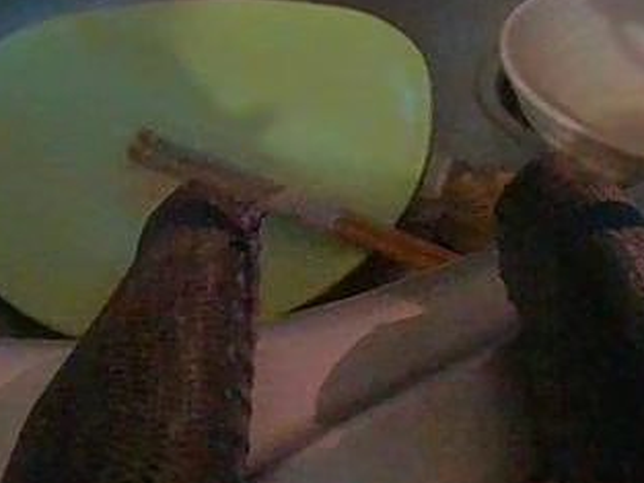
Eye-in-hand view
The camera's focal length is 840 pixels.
Query: How much distance lies between point column 579, row 38 and the thin brown stick at column 284, row 202, point to point?
Result: Somewhere around 17.5 cm.
Query: Which is the more faraway one, point column 581, row 177 or the thin brown stick at column 284, row 202?
Result: The thin brown stick at column 284, row 202 is the more distant one.
Query: how far past point column 334, row 397 is point column 579, row 38, depth-wise
Result: My estimate is 30.4 cm.
Query: From point column 116, row 368, how far is point column 581, row 177?
Result: About 5.4 cm apart.
